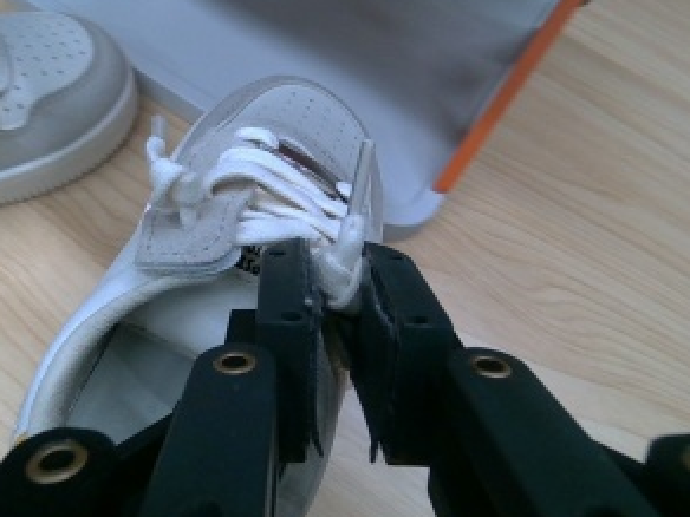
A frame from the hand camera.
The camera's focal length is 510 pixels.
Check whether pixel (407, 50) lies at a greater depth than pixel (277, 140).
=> Yes.
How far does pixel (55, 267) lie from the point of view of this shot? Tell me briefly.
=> From the viewpoint of this photo, pixel (55, 267) is 7.0 inches away.
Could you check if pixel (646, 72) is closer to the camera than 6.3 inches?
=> No.
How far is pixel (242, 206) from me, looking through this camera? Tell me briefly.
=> In camera coordinates, pixel (242, 206) has a depth of 3.9 inches.
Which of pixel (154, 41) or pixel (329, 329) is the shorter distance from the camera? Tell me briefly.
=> Of pixel (154, 41) and pixel (329, 329), the shallower in depth is pixel (329, 329).
